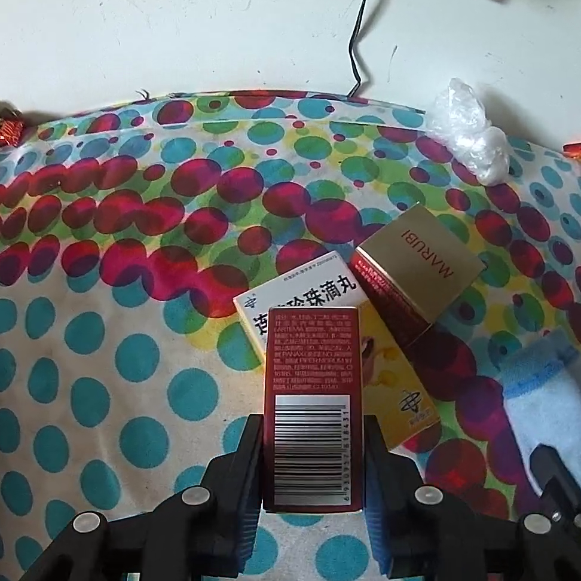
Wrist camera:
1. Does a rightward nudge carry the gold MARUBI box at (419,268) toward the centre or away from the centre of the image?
away from the centre
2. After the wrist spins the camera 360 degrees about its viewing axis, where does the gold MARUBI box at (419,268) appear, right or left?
right
